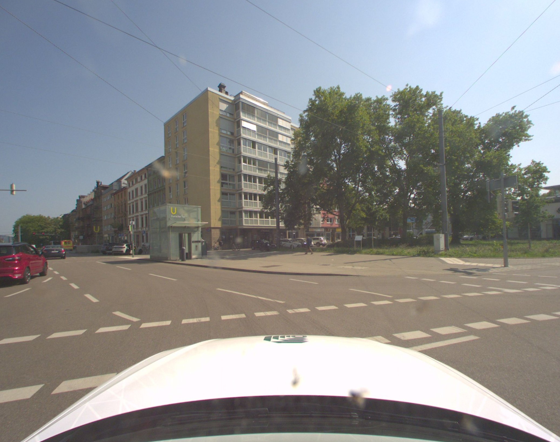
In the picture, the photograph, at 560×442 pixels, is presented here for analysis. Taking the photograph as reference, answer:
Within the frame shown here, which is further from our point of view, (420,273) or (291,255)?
(291,255)

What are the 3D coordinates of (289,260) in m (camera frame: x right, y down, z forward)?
(0.59, 2.64, 17.46)

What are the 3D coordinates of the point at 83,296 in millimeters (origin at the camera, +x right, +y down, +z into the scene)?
(-5347, 2044, 7090)

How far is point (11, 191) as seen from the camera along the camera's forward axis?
2090cm

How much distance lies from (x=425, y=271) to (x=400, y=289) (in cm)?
494

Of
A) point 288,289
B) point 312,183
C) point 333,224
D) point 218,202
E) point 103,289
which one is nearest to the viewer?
point 288,289

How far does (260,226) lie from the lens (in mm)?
41374

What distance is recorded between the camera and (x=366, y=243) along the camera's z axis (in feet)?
109

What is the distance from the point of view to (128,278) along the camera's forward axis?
1052 centimetres

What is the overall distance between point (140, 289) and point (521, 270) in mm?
15012

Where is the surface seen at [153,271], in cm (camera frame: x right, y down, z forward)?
(-626, 248, 1296)

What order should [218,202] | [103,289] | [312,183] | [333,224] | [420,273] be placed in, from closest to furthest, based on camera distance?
[103,289] → [420,273] → [312,183] → [218,202] → [333,224]

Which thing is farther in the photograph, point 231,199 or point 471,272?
point 231,199

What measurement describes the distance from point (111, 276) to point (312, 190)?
29.2 metres

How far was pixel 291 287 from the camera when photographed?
7.85m

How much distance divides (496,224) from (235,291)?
133ft

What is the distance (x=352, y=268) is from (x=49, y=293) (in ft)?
36.8

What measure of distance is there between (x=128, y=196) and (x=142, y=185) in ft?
34.1

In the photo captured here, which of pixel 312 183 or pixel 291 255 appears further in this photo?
pixel 312 183

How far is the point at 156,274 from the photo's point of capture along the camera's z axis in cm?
1195

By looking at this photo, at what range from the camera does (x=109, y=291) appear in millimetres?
7761

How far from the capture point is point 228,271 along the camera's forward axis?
12.6 metres

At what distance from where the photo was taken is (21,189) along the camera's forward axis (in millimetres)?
21203
